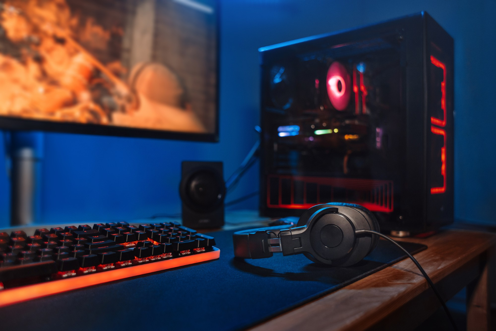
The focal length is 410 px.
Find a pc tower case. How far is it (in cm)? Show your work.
Position in the image: (361, 123)
Edge pixels: (260, 178), (452, 73)
Apparent span = sqrt((452 - 260)^2 + (178 - 73)^2) = 219 px
Real span: about 46.6 cm
Depth = focal length * real span / apparent span = 410 * 46.6 / 219 = 87.2 cm
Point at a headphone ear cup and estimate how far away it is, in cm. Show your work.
Position in the image: (368, 219)
Edge pixels: (346, 202), (378, 242)
Apparent span = sqrt((378 - 346)^2 + (242 - 202)^2) = 51 px
Real span: about 7.1 cm
Depth = focal length * real span / apparent span = 410 * 7.1 / 51 = 57.1 cm
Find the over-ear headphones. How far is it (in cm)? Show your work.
Position in the image: (315, 236)
Edge pixels: (234, 245), (378, 229)
Apparent span = sqrt((378 - 234)^2 + (245 - 229)^2) = 145 px
Real span: about 19.9 cm
Depth = focal length * real span / apparent span = 410 * 19.9 / 145 = 56.3 cm
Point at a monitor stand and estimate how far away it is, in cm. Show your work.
Position in the image: (24, 175)
Edge pixels: (24, 224), (25, 132)
Apparent span = sqrt((25 - 24)^2 + (224 - 132)^2) = 92 px
Real span: about 19.4 cm
Depth = focal length * real span / apparent span = 410 * 19.4 / 92 = 86.5 cm
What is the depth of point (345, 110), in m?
0.880
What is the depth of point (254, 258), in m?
0.588
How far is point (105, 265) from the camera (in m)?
0.510
